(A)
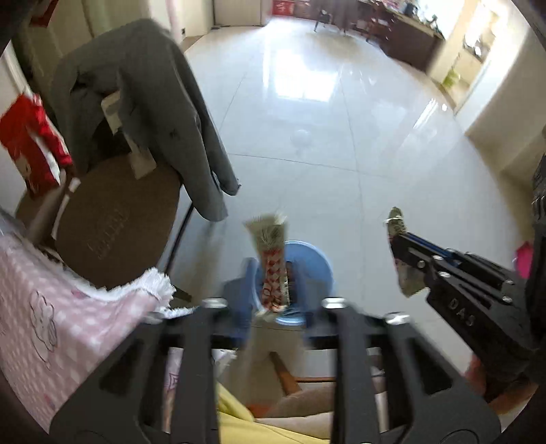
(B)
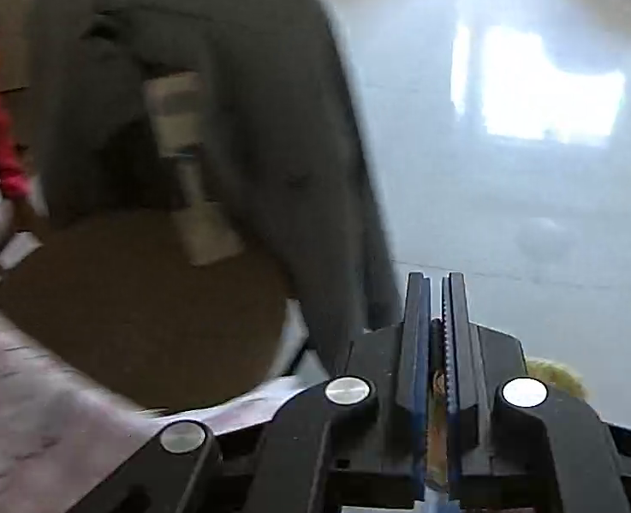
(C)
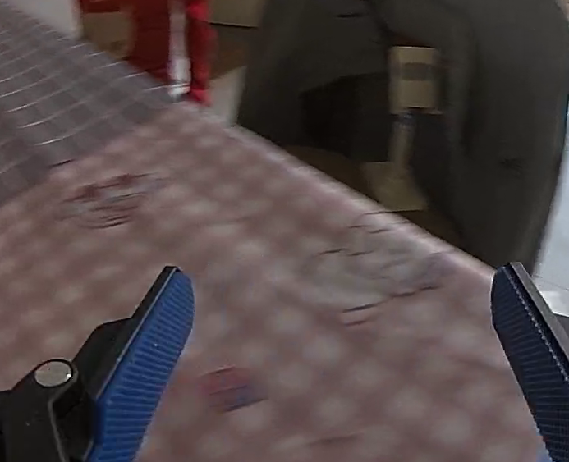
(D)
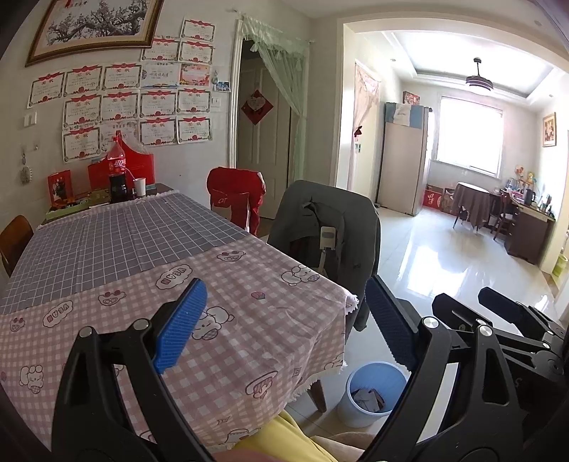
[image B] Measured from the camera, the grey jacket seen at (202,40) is twenty-one inches away.
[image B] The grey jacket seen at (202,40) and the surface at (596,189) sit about forty-seven inches from each other.
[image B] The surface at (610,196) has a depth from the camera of fifty inches.
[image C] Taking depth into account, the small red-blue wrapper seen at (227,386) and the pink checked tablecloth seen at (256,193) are five inches apart.
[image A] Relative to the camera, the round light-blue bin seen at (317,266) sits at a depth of twenty-six inches.
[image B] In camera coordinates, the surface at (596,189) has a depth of fifty-one inches.
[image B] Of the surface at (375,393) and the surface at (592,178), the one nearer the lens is the surface at (375,393).
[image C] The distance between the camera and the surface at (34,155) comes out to fourteen inches.
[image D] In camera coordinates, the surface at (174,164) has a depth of fifty-four inches.
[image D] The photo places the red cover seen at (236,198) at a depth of forty-five inches.
